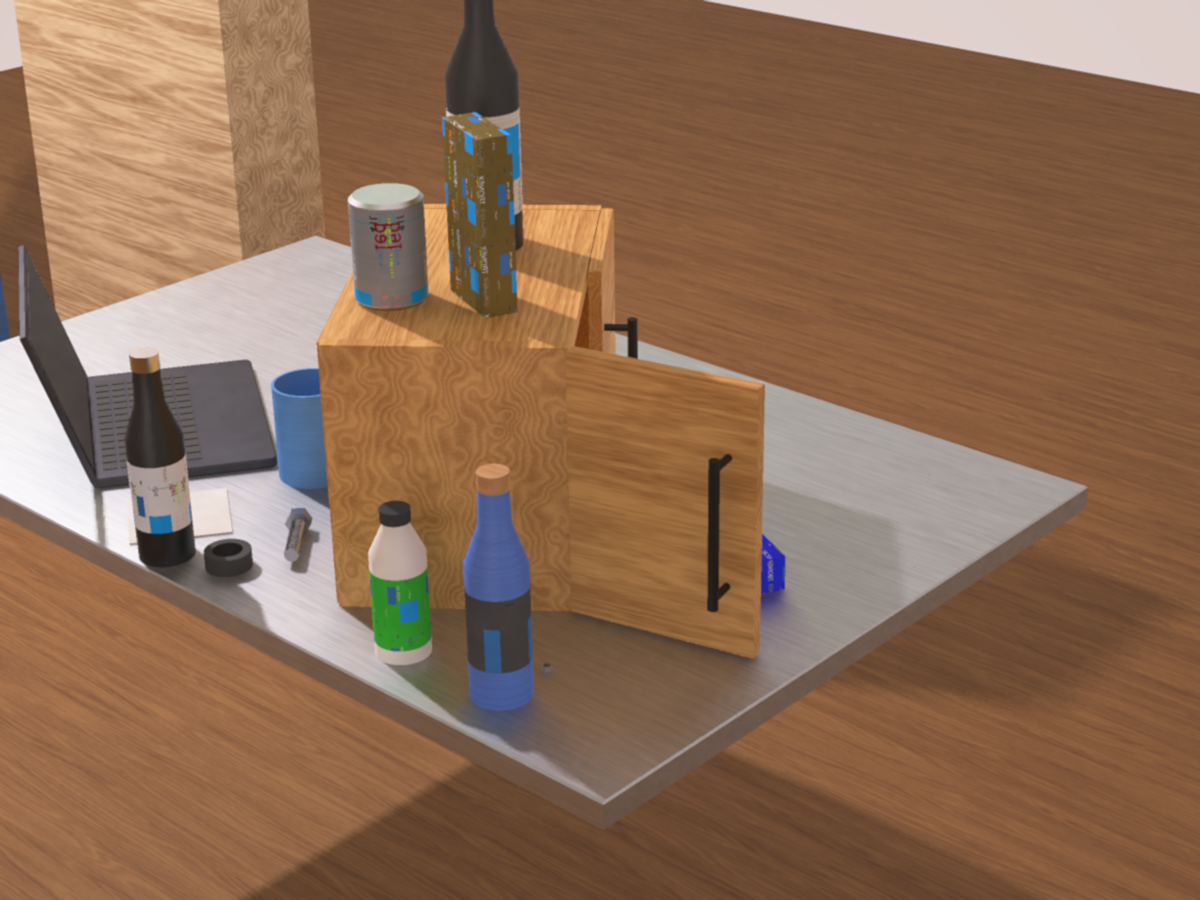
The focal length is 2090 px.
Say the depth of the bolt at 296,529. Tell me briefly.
2.22 m.

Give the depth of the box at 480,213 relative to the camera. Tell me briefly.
It's about 2.00 m away.

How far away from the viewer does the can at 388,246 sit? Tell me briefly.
I'd estimate 2.03 m.

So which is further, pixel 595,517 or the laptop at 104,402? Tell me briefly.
The farther one is the laptop at 104,402.

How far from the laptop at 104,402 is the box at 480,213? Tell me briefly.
The distance is about 0.75 m.

